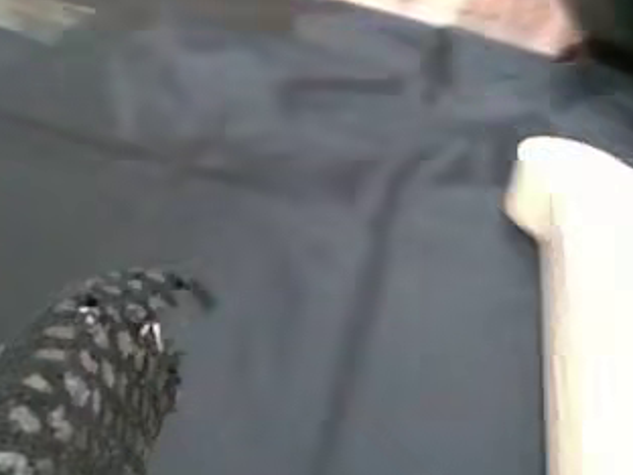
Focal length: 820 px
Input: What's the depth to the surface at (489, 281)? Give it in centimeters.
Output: Roughly 35.6 centimeters.
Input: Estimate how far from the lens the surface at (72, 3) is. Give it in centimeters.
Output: Roughly 54.4 centimeters.
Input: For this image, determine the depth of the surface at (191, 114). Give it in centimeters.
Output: Roughly 43.7 centimeters.
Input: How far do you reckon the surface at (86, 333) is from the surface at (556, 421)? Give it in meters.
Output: Roughly 0.219 meters.
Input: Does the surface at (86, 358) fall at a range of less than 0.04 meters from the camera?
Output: No.
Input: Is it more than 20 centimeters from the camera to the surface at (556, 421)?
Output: Yes.
